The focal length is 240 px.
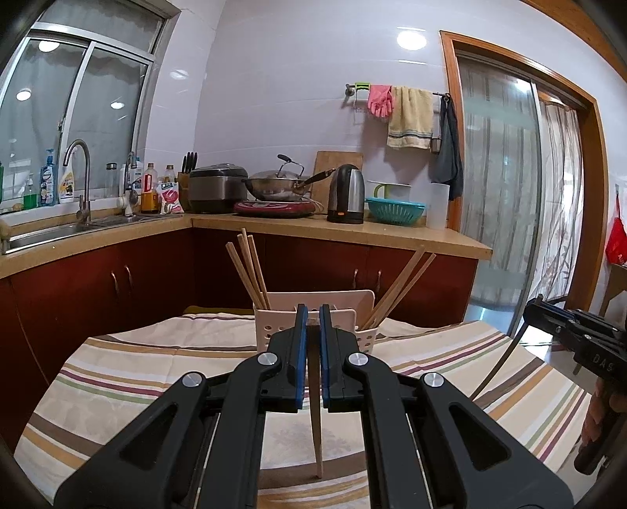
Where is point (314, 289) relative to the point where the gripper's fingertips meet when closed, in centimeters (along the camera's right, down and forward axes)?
(0.0, 8.8, 69.3)

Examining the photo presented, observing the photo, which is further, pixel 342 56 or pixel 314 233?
pixel 342 56

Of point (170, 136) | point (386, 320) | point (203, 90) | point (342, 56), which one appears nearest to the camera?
point (386, 320)

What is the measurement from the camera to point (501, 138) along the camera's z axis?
1.147 m

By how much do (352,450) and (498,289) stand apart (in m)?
1.733

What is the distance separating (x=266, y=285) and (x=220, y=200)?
18.32 inches

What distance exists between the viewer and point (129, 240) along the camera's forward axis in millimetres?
616

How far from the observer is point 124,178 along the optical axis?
3.106 ft

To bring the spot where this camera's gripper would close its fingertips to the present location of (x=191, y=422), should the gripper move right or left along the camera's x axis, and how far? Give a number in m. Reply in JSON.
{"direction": "left", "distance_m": 0.033}

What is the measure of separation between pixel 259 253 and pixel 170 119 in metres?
1.211

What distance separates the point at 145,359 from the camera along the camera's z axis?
1.096 feet

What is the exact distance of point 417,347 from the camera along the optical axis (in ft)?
1.485

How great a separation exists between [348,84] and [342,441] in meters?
1.448

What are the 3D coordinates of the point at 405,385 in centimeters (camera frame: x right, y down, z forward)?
(3.1, 4.4, 6.9)

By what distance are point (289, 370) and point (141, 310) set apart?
33.85 inches

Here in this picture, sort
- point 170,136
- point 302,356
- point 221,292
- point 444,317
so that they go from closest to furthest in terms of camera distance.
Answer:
point 302,356 → point 444,317 → point 221,292 → point 170,136

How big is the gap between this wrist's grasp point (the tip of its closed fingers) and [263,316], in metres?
0.188

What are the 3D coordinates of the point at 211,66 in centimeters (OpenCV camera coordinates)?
(-78.8, -143.6, 132.2)

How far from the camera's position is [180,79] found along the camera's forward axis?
3.792 feet

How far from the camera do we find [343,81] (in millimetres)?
1135

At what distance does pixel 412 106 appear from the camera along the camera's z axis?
0.986 meters

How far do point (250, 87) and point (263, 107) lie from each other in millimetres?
217

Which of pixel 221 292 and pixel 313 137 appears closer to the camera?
pixel 221 292

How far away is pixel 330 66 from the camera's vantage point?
1.127m

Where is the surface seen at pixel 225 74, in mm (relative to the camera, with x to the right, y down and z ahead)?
(-642, -1292, 1309)

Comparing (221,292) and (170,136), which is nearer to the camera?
(221,292)

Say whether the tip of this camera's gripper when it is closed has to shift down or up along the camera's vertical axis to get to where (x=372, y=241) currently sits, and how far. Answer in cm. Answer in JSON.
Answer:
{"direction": "up", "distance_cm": 7.1}
